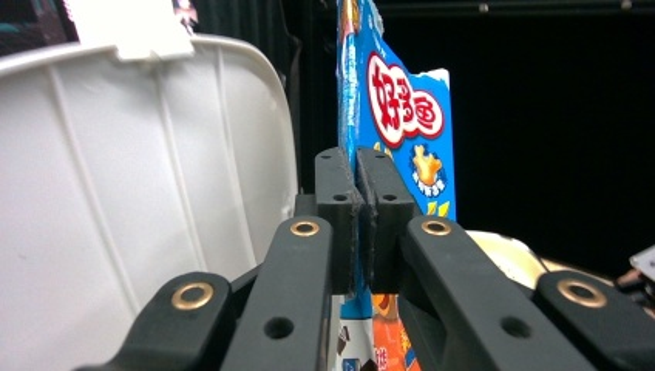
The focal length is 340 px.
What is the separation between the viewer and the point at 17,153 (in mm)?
81

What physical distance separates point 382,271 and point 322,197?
2.5cm

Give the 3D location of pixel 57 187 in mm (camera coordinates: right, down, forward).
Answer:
(-73, 1, 89)

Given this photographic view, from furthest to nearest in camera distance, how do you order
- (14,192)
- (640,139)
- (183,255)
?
(640,139), (183,255), (14,192)

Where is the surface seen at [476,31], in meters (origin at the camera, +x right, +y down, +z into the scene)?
(0.470, -0.486, 1.051)

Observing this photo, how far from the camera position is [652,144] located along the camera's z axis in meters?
0.890

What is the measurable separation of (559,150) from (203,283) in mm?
1204

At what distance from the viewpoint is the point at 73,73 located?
3.44 inches

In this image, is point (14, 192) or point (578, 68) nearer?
point (14, 192)

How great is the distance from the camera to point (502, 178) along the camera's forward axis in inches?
44.43

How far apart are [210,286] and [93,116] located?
2.67 inches

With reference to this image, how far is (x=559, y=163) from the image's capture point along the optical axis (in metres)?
1.021

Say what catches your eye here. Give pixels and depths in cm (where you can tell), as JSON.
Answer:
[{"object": "white lid", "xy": [141, 192], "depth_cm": 11.3}, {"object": "snack box", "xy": [405, 116]}]

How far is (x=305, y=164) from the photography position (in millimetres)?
1725

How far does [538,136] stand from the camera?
103.5 cm

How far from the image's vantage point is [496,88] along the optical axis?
3.499ft

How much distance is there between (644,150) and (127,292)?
122.6 centimetres

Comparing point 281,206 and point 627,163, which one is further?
point 627,163
